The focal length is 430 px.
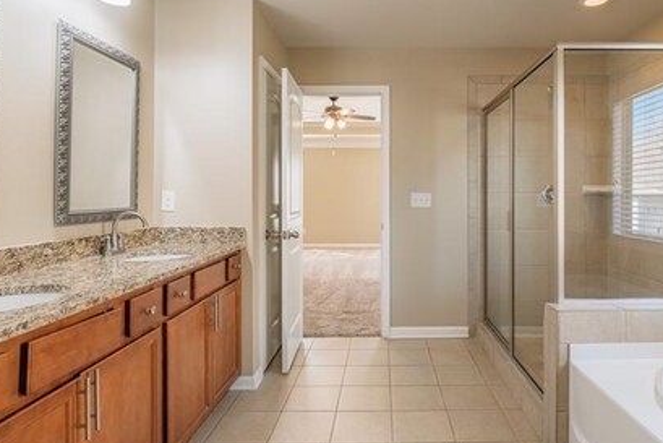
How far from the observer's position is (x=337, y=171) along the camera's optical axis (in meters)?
8.70

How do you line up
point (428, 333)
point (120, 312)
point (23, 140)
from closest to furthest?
1. point (120, 312)
2. point (23, 140)
3. point (428, 333)

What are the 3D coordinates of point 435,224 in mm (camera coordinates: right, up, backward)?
(881, -19, -3464)

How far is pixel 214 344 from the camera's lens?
2.33 meters

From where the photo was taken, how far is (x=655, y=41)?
253 centimetres

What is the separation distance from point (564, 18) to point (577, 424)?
2.49m

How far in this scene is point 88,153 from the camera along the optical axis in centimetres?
224

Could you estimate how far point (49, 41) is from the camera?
1980 millimetres

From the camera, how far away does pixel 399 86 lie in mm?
3414

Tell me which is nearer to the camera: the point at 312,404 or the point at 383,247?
the point at 312,404

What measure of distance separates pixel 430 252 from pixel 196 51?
223 centimetres

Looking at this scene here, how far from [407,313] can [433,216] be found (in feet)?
2.71

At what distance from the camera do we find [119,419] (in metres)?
1.57

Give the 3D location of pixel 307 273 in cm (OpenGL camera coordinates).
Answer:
(-28, -71, -628)

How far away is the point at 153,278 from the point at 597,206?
2465mm

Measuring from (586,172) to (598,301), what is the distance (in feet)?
2.91

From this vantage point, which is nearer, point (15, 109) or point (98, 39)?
point (15, 109)

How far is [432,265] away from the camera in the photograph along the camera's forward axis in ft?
11.4

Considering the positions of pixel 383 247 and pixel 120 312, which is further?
pixel 383 247

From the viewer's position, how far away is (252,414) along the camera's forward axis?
2.47 m

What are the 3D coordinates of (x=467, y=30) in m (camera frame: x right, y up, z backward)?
(1.01, 1.40, -2.93)

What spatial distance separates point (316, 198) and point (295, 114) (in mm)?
5754

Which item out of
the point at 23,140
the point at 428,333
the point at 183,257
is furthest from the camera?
the point at 428,333
